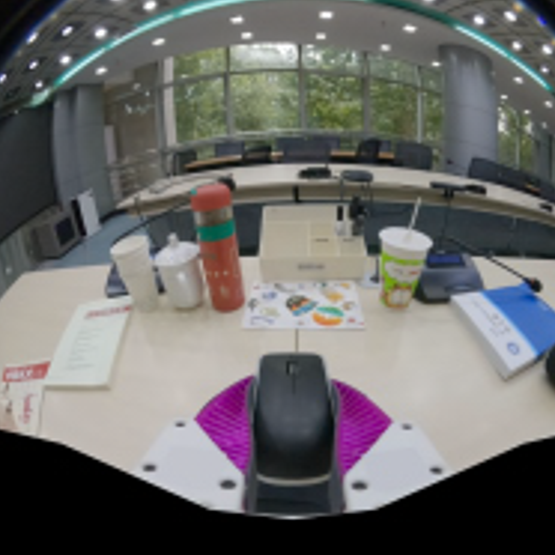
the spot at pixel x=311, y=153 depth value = 2.3 metres
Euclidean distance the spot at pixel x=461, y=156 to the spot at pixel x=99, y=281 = 4.3 metres
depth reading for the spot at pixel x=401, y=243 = 0.4 metres
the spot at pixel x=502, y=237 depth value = 1.9 metres
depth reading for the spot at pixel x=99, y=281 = 0.6 metres
